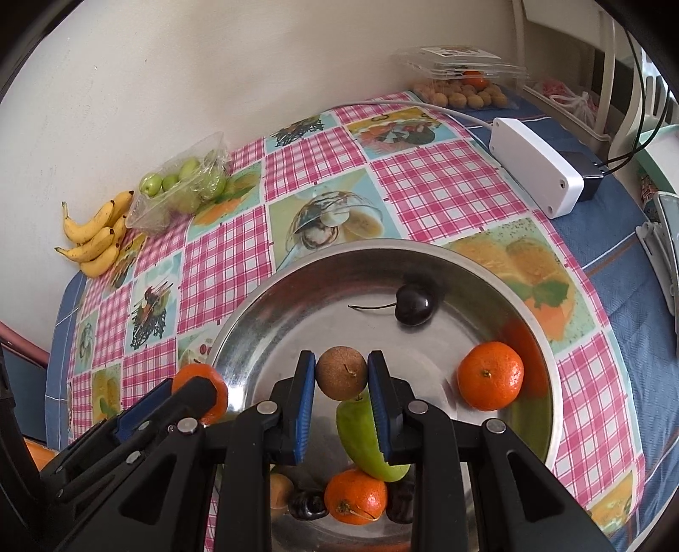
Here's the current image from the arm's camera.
**Tell me if the green fruit seen at 360,437 is farther away than the bowl seen at 297,305.**
no

**Please give distance of the white power adapter seen at 534,170 from the small brown round fruit seen at 341,373. (in centimeters)**
24 cm

**Which is at less depth: the stem seen at 375,307 or the small brown round fruit seen at 341,373?**
the small brown round fruit

**what depth is the tangerine seen at 490,382 at
(in centimeters)**
11 cm

